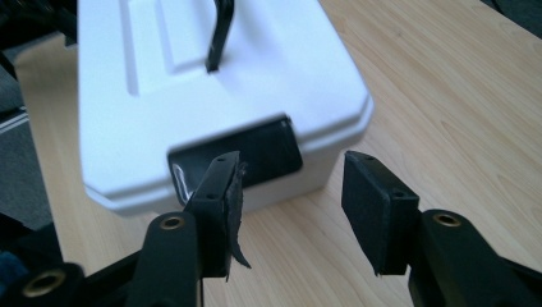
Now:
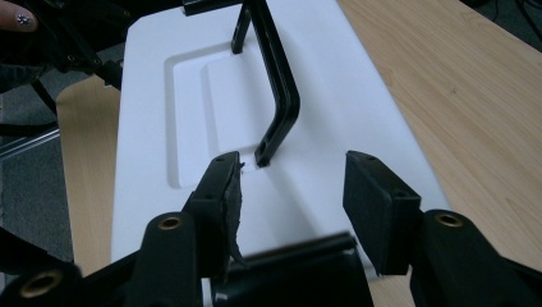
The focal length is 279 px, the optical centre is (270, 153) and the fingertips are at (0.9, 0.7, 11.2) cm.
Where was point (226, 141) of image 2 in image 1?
[180, 56]
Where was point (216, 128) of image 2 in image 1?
[170, 46]
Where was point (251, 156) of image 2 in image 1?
[202, 68]
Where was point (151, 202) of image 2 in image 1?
[115, 110]
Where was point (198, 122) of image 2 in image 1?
[155, 46]
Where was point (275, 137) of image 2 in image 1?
[218, 37]
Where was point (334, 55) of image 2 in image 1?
out of view
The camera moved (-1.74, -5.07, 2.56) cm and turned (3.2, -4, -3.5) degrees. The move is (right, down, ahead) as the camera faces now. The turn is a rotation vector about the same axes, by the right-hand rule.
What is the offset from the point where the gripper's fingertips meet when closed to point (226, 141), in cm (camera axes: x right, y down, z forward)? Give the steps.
In image 1: (180, 56)
Lens distortion: small
With the camera's turn undone = (180, 56) rotated by (-3.2, 4, 3.5) degrees = (208, 70)
Parallax in y = 70 − 141 = -71 px
Pixels from centre = 70 − 153 = -83 px
Depth = (focal length × move down − pixels from centre × move ahead) ÷ parallax = (279 × (-5.07) − (-83) × 2.56) ÷ (-71) = (-1414.53 − (-212.48)) ÷ (-71) = -1202.05 ÷ (-71) = 16.9 cm
Right of the camera = (x − centre x) × depth ÷ focal length = (226 − 270) × 16.9 ÷ 279 = -2.7 cm
Down from the camera = (y − centre y) × depth ÷ focal length = (141 − 153) × 16.9 ÷ 279 = -0.7 cm
From the fingertips = (right, down, depth) − fingertips = (-2.7, -0.7, 16.9) − (0.9, 0.7, 11.2) = (-3.6, -1.4, 5.7) cm
Would the fingertips close on that exact spot? no
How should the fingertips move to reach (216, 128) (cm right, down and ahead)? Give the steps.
In image 1: (170, 46)
Lens distortion: small
With the camera's turn undone = (170, 46) rotated by (-3.2, 4, 3.5) degrees = (199, 61)
Parallax in y = 61 − 128 = -67 px
Pixels from centre = 61 − 153 = -92 px
Depth = (focal length × move down − pixels from centre × move ahead) ÷ parallax = (279 × (-5.07) − (-92) × 2.56) ÷ (-67) = (-1414.53 − (-235.52)) ÷ (-67) = -1179.01 ÷ (-67) = 17.6 cm
Right of the camera = (x − centre x) × depth ÷ focal length = (216 − 270) × 17.6 ÷ 279 = -3.4 cm
Down from the camera = (y − centre y) × depth ÷ focal length = (128 − 153) × 17.6 ÷ 279 = -1.6 cm
From the fingertips = (right, down, depth) − fingertips = (-3.4, -1.6, 17.6) − (0.9, 0.7, 11.2) = (-4.3, -2.3, 6.4) cm
Would the fingertips close on that exact spot? no
